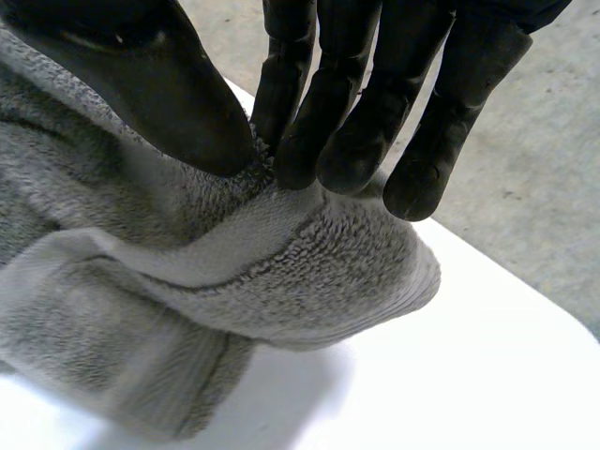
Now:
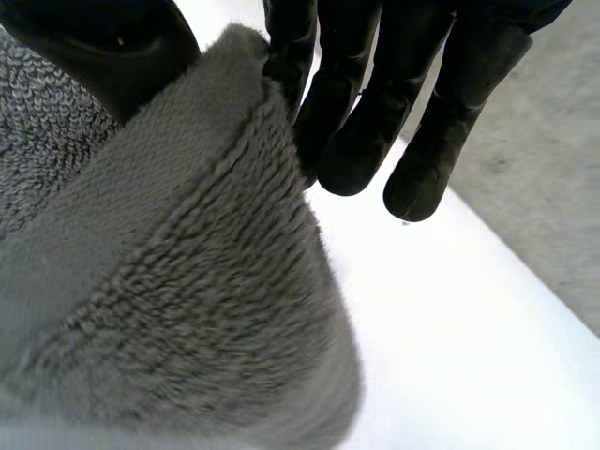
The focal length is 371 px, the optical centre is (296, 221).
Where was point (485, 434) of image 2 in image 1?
[417, 332]
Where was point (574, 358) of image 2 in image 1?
[483, 280]
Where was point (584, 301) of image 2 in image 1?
[484, 239]
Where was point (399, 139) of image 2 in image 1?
hidden
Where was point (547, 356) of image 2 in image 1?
[461, 280]
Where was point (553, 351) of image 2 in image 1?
[465, 276]
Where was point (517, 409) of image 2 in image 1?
[441, 315]
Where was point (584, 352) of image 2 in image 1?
[491, 276]
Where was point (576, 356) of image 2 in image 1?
[484, 279]
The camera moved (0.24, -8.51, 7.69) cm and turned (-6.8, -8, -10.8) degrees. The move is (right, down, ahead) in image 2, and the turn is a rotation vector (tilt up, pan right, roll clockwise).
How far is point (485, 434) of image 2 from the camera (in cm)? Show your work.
Match in image 1: (417, 332)
Lens distortion: small
Corrected for the turn = (417, 332) rotated by (6.8, 8, 10.8) degrees = (452, 316)
Parallax in y = 316 - 434 = -118 px
Pixels from centre = 316 - 221 = 95 px
Depth = (focal length * move down - pixels from centre * move ahead) / parallax = (371 * (-8.51) - 95 * 7.69) / (-118) = (-3157.21 - 730.55) / (-118) = -3887.76 / (-118) = 32.9 cm
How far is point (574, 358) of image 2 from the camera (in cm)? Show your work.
Match in image 1: (483, 280)
Lens distortion: small
Corrected for the turn = (483, 280) rotated by (6.8, 8, 10.8) degrees = (537, 280)
Parallax in y = 280 - 358 = -78 px
Pixels from centre = 280 - 221 = 59 px
Depth = (focal length * move down - pixels from centre * move ahead) / parallax = (371 * (-8.51) - 59 * 7.69) / (-78) = (-3157.21 - 453.71) / (-78) = -3610.92 / (-78) = 46.3 cm
